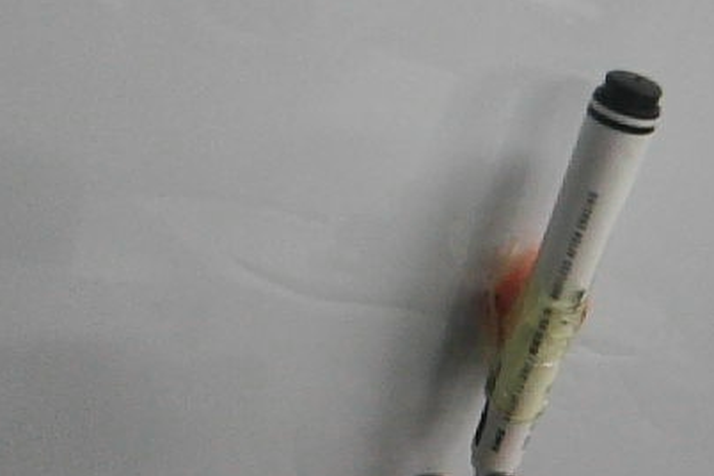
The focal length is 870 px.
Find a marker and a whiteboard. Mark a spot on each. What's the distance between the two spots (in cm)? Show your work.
Marker: pixel (622, 111), depth ≈ 18.4 cm
Whiteboard: pixel (228, 146), depth ≈ 18.5 cm
Difference across the image ≈ 8.3 cm
Depth difference = 18.5 − 18.4 = 0.1 cm
Total distance = √(difference across the image² + depth difference²) = √(8.3² + 0.1²) = 8.3 cm
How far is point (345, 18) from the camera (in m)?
0.176
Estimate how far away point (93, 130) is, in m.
0.176
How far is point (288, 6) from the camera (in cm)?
17.1
